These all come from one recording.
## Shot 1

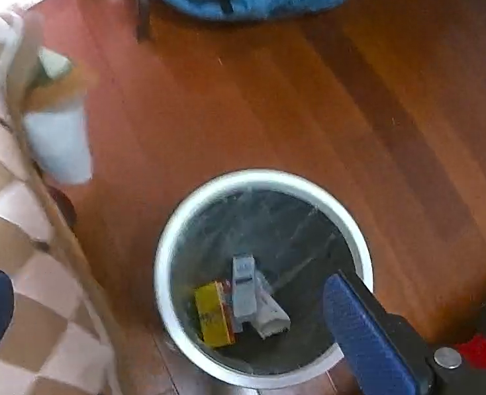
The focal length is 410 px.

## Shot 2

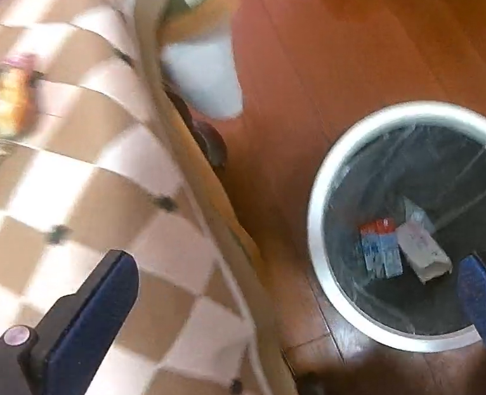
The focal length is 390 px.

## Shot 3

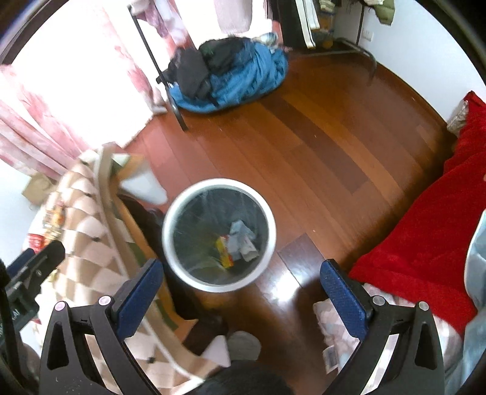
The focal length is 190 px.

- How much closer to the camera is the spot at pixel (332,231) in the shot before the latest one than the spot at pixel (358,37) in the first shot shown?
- 59.9 cm.
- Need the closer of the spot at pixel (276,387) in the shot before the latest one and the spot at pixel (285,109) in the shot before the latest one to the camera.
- The spot at pixel (276,387) in the shot before the latest one.
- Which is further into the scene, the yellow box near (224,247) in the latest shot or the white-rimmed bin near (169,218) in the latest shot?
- The yellow box.
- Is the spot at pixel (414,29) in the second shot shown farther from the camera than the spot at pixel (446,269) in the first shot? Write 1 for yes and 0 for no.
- 0
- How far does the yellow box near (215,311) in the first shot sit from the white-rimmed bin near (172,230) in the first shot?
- 22.8 cm.
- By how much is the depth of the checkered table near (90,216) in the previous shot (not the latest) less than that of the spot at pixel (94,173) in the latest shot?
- 14.6 cm.
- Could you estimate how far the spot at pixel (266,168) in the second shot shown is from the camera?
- 67.3 cm.
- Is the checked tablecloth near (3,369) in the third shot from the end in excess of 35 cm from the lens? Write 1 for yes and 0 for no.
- 0
